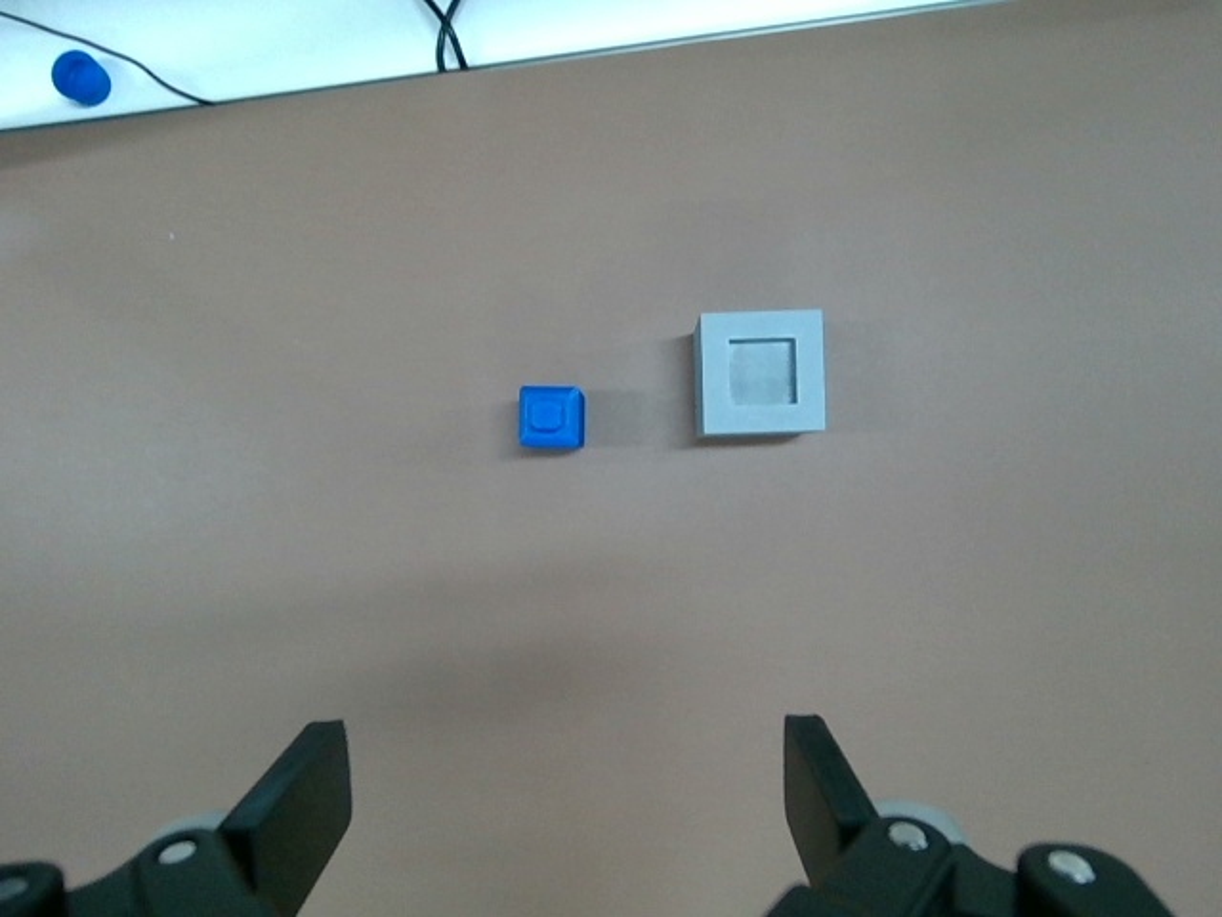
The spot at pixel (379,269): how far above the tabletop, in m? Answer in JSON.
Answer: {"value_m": 0.00}
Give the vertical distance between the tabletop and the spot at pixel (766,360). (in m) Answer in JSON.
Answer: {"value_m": 0.07}
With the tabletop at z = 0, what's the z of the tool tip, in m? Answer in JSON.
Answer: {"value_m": 0.48}
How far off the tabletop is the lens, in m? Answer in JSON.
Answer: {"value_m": 0.63}
